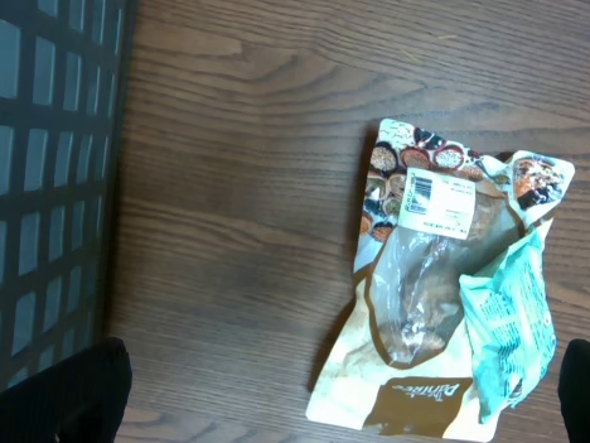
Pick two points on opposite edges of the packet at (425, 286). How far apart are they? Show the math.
Actual size ≈ 14.1 cm
Edge pixels: (355, 269), (550, 318)
Size in pixels = √((550 - 355)² + (318 - 269)²) = 201 px
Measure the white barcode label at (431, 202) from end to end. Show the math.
Actual size ≈ 4.9 cm
Edge pixels: (404, 197), (473, 210)
Size in pixels = √((473 - 404)² + (210 - 197)²) = 70 px
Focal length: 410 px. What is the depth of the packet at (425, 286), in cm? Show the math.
Distance from the camera = focal length · actual size / size in pixels = 410 · 14.1 / 201 = 28.8 cm
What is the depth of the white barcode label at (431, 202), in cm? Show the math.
Distance from the camera = focal length · actual size / size in pixels = 410 · 4.9 / 70 = 28.7 cm
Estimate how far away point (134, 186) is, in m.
0.293
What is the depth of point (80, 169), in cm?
22.7
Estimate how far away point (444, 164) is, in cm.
28.5
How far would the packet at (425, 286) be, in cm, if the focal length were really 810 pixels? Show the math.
Distance from the camera = focal length · actual size / size in pixels = 810 · 14.1 / 201 = 56.8 cm
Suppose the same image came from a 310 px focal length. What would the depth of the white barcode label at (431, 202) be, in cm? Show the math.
Distance from the camera = focal length · actual size / size in pixels = 310 · 4.9 / 70 = 21.7 cm
